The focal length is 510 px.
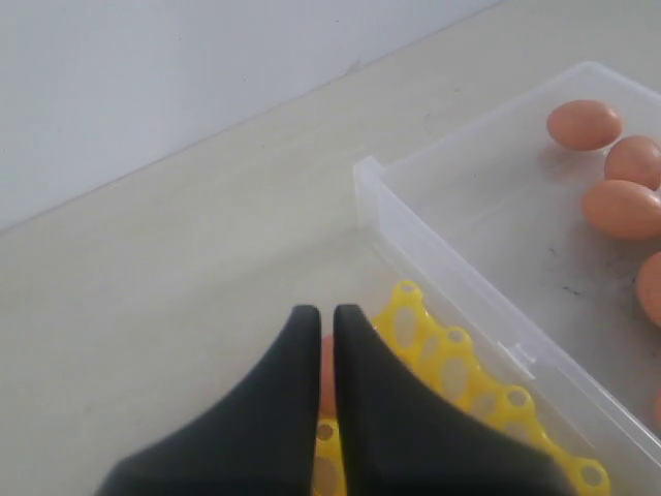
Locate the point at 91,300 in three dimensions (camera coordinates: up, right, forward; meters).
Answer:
(-0.063, -0.200, 0.432)

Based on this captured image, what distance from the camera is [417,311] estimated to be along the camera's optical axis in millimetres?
348

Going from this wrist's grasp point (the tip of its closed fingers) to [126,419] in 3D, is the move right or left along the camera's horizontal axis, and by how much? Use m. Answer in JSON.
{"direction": "left", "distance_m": 0.142}

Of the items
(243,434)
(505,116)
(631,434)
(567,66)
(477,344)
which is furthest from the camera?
(567,66)

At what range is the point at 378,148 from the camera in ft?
1.64

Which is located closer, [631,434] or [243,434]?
[243,434]

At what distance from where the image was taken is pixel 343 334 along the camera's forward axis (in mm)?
100

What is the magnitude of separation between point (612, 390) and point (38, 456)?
0.38 metres

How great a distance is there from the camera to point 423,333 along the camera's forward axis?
0.34m

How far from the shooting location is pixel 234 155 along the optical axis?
1.729ft

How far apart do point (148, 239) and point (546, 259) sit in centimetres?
34.0

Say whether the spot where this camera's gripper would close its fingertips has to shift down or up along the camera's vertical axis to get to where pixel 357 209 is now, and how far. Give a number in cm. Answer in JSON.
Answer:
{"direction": "up", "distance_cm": 4.5}

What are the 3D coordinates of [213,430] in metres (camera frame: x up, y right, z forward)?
(-0.026, -0.015, 0.065)

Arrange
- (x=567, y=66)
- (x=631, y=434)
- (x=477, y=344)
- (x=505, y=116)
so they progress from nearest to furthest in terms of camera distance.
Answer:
(x=631, y=434), (x=477, y=344), (x=505, y=116), (x=567, y=66)

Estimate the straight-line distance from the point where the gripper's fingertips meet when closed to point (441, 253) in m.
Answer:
0.23

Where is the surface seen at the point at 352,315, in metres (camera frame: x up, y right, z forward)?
(-0.020, 0.005, 0.110)

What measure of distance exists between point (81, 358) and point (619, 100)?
0.49 m

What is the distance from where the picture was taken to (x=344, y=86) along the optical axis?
22.73 inches

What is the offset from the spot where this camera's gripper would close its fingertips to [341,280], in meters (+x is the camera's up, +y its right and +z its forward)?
(-0.012, 0.009, 0.283)

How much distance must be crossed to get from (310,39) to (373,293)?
29.4 cm

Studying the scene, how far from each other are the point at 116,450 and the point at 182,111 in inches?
12.58

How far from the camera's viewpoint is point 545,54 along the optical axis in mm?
558

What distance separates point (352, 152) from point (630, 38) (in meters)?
0.33

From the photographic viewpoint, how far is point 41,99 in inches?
17.79

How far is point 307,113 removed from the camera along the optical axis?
0.56m

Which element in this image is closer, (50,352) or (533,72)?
(50,352)

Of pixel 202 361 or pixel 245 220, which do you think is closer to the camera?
pixel 202 361
